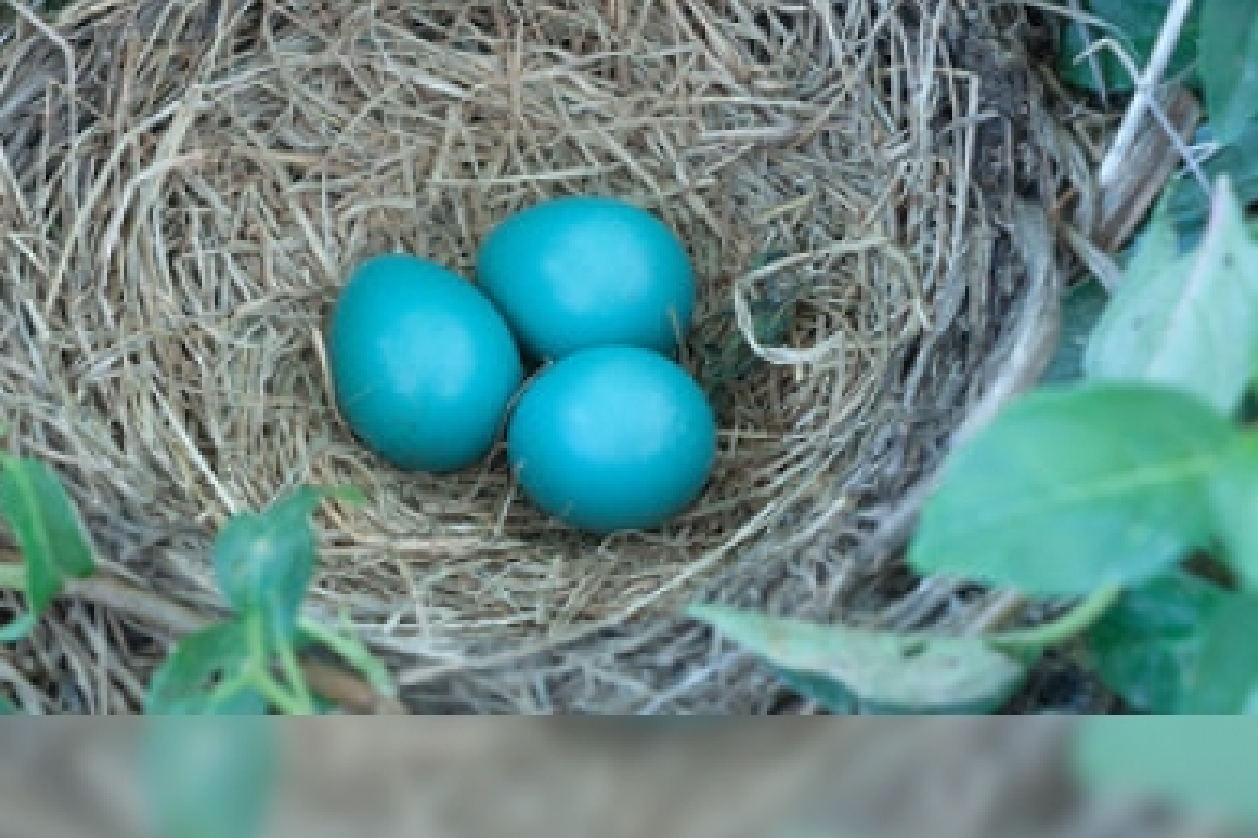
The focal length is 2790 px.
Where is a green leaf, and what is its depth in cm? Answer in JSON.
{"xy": [872, 664], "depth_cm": 29.4}
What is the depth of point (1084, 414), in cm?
28.5
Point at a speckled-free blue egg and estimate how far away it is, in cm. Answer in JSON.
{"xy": [420, 365], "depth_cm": 33.9}
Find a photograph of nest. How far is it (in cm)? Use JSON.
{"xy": [433, 128], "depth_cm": 36.2}
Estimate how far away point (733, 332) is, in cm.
36.0
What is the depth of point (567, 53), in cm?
35.8
